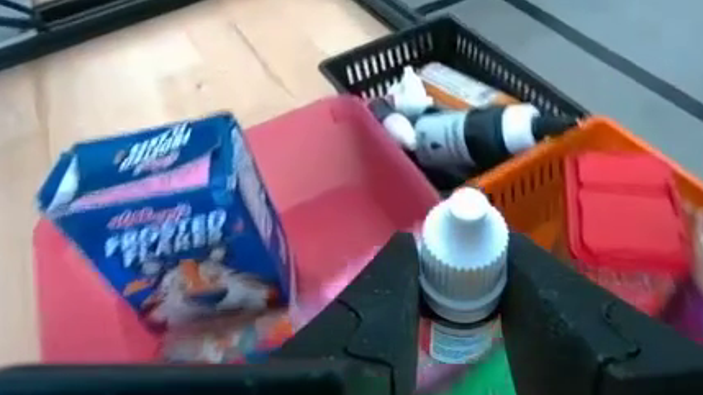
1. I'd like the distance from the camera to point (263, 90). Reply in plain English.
In camera coordinates, point (263, 90) has a depth of 0.450 m.
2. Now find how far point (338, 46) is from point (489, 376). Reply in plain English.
A string stretched from point (489, 376) to point (338, 46) would measure 0.384 m.
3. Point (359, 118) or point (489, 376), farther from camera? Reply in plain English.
Depth comparison of point (359, 118) and point (489, 376): the farther is point (359, 118).
